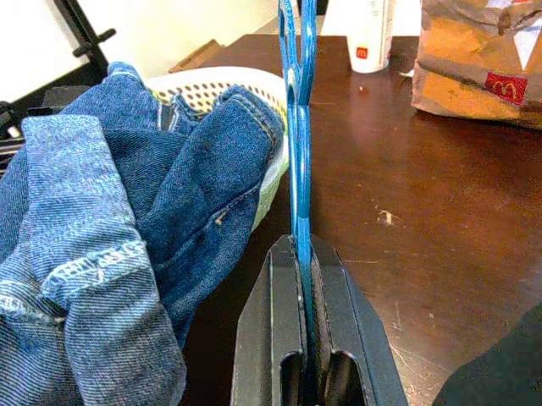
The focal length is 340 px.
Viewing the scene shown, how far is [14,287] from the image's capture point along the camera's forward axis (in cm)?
13.1

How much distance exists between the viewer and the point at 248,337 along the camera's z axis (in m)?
0.07

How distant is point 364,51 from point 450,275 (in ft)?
1.23

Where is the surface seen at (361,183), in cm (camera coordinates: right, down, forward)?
(9.1, -1.5, 34.7)

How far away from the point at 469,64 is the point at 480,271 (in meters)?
0.20

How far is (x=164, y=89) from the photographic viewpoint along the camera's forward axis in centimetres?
43.9

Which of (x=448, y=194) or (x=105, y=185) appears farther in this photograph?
(x=448, y=194)

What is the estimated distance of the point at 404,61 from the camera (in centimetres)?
52.9

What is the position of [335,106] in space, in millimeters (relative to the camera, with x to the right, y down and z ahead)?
(89, -127, 475)

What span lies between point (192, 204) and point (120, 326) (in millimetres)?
81

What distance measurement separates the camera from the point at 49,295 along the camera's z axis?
0.13m

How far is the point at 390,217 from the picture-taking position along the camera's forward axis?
1.002 ft

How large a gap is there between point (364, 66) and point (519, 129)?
0.798 feet

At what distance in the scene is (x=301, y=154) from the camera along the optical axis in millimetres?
94

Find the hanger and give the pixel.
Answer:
(296, 127)

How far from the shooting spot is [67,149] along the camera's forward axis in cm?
17.3

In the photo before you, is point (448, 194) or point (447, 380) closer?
point (447, 380)

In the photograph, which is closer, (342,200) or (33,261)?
(33,261)
